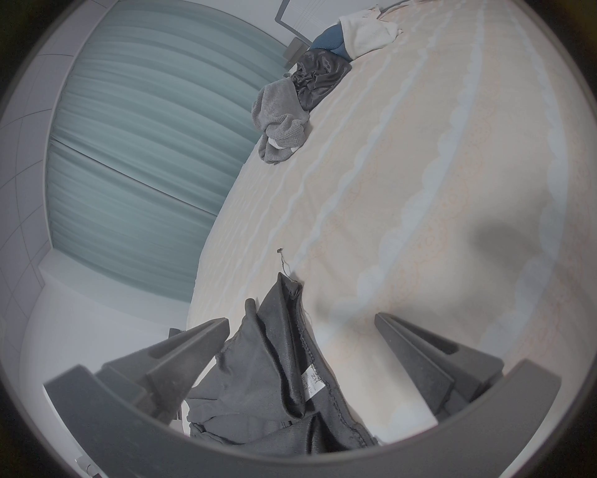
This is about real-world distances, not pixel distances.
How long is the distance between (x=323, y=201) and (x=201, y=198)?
62.98 inches

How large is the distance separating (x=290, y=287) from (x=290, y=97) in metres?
0.397

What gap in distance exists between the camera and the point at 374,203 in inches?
4.52

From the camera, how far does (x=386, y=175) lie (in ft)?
0.370

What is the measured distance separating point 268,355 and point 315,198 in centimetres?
17.0

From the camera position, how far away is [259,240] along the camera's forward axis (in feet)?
0.883

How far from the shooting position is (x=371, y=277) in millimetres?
98

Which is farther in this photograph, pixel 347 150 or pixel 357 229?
pixel 347 150

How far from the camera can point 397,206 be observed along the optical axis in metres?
0.098

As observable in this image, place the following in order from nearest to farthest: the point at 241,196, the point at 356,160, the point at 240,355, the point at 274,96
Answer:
1. the point at 356,160
2. the point at 240,355
3. the point at 274,96
4. the point at 241,196

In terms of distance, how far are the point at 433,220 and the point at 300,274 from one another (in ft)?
0.389

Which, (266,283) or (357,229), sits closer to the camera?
(357,229)

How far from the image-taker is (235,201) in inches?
26.65

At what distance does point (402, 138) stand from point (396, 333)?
142 millimetres

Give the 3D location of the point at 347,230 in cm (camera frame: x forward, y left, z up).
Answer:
(12.8, -4.0, 0.7)

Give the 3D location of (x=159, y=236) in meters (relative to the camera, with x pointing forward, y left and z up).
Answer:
(1.467, 1.560, 0.031)

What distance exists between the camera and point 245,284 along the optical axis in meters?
0.250

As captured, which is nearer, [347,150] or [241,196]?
[347,150]

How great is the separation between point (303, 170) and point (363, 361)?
233 millimetres

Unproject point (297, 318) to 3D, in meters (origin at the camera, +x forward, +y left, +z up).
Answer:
(0.129, 0.001, -0.068)

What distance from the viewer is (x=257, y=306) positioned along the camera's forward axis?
0.195 meters

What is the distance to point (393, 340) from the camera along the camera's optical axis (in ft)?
0.213

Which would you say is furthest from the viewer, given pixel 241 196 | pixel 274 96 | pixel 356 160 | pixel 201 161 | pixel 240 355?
pixel 201 161
